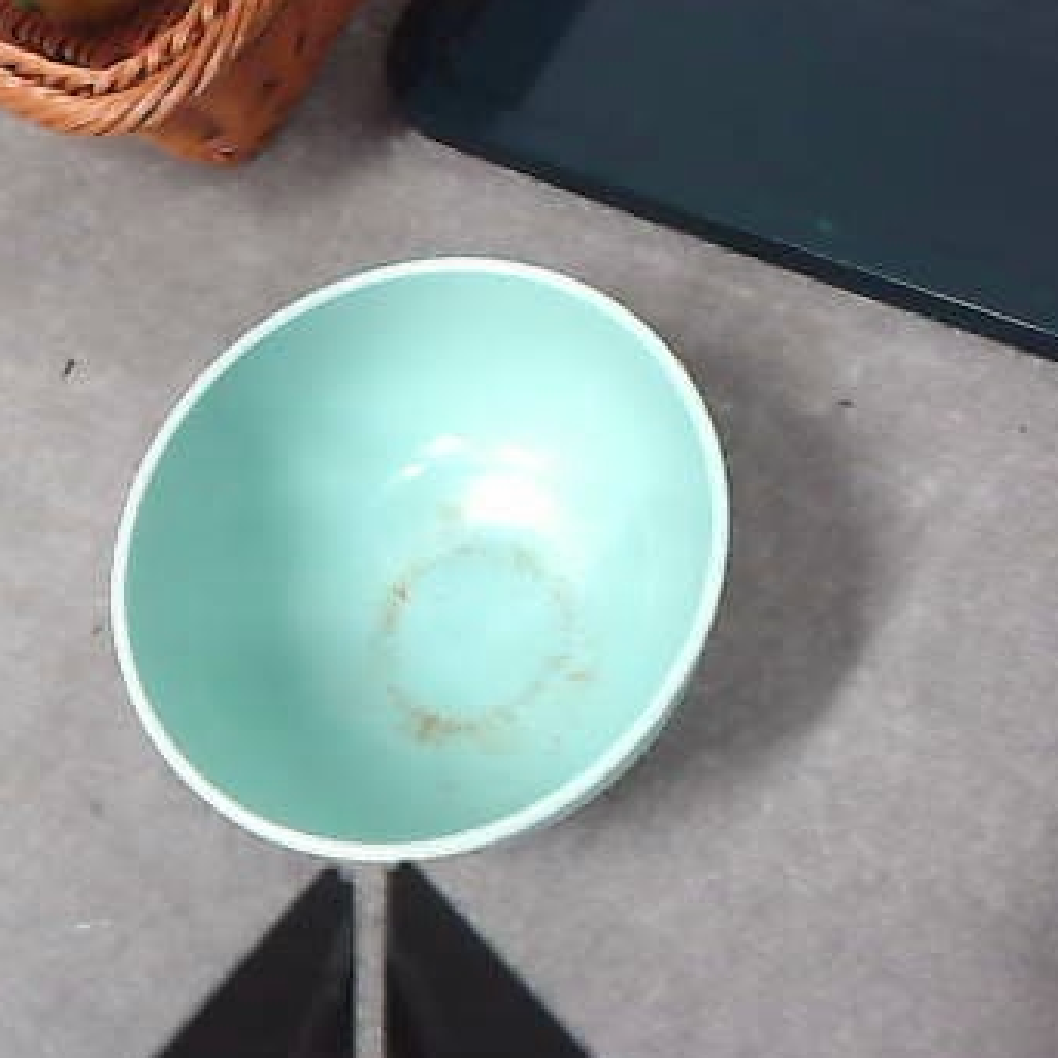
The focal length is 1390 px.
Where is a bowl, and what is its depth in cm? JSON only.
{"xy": [422, 558], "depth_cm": 31.8}
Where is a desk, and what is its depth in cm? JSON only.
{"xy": [957, 892], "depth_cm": 25.8}
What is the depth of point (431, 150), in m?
0.358
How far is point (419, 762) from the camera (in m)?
0.296
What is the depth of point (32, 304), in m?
0.385
